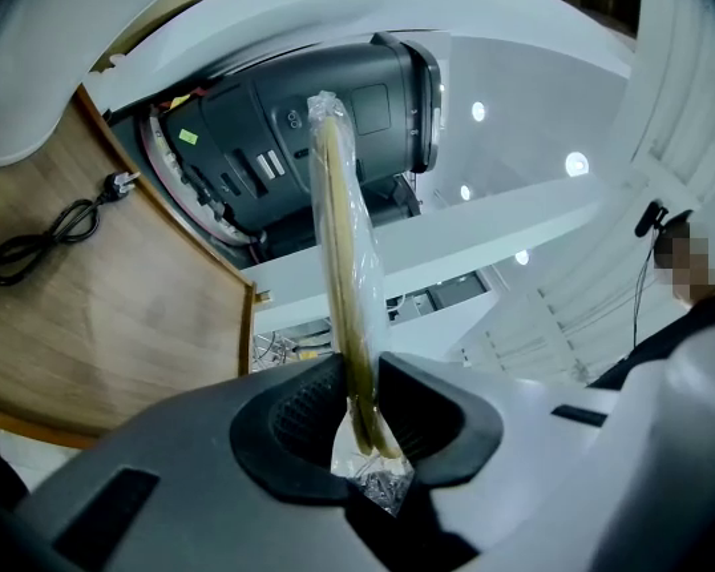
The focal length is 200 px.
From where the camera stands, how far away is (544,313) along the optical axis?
1.845 meters

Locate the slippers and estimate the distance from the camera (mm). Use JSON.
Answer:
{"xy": [340, 233], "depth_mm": 100}

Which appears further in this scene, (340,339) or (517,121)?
(517,121)

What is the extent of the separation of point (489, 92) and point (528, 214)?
3.939 meters

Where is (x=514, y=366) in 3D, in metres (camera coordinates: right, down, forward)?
(2.437, 1.333, 2.594)

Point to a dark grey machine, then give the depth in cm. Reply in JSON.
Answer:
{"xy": [251, 136], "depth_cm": 47.3}

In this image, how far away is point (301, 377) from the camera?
0.080 metres

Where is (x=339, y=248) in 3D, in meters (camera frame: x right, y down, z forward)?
(-0.009, -0.019, 0.100)

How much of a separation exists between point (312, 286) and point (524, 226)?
2.934ft

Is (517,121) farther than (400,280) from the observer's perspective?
Yes

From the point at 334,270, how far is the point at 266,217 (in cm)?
83.1

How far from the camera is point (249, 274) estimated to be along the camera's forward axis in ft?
2.679

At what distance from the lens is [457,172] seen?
4135mm

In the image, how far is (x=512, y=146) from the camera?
8.319 feet

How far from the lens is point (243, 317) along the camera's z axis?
0.355 meters

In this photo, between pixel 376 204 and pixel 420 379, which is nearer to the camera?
pixel 420 379

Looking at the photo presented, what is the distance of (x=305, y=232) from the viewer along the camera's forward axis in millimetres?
1014

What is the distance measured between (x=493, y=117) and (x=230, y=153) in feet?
14.845

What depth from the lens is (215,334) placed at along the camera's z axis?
10.94 inches

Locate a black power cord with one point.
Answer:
(47, 238)
